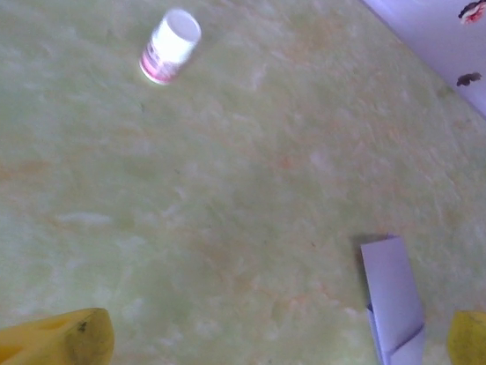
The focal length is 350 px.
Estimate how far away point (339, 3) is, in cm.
47.3
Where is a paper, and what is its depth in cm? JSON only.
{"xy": [394, 303], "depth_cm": 35.1}
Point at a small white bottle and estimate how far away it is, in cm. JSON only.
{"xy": [170, 46], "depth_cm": 23.3}
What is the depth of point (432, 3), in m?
0.520
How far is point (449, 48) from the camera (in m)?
0.587
